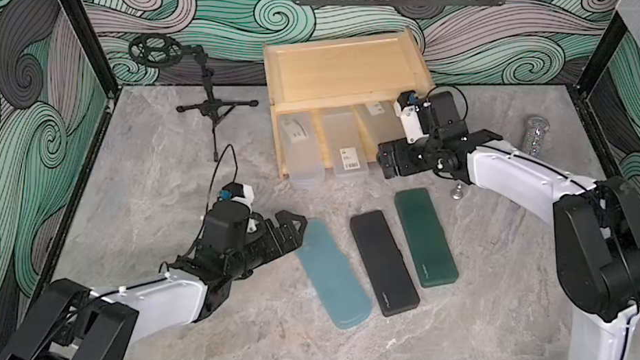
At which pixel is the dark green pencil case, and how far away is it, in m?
(433, 254), 0.947 m
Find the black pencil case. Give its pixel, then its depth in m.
(396, 289), 0.891 m
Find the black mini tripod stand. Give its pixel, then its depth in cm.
(151, 49), 95.0 cm
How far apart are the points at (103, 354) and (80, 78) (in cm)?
86.1
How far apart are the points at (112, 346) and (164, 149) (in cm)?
70.8
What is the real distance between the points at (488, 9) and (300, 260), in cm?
68.4
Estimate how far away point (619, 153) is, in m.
1.143
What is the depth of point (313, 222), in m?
0.995
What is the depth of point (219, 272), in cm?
71.5
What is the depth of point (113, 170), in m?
1.075
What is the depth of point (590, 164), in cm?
109.2
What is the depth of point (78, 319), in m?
0.492
